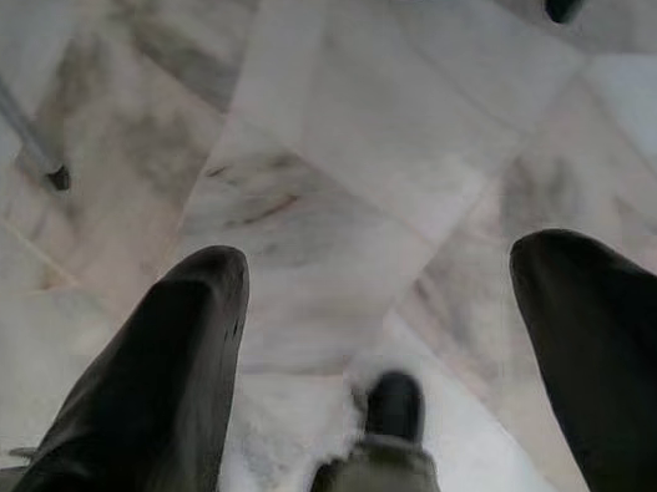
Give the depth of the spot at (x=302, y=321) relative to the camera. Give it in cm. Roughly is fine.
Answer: 67 centimetres.
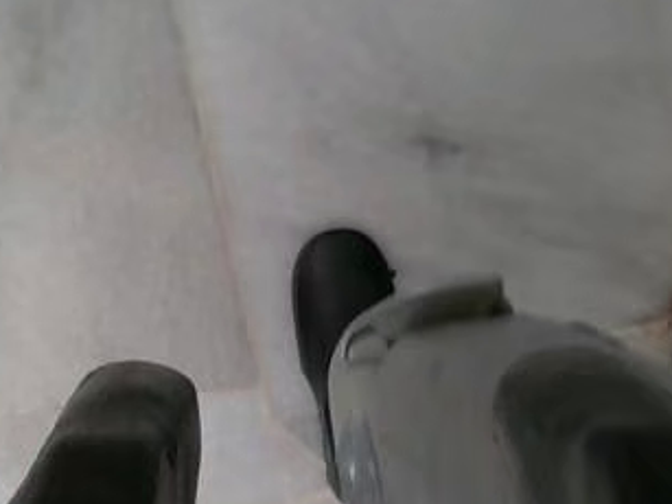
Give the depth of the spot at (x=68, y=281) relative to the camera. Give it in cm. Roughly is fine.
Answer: 60 centimetres.
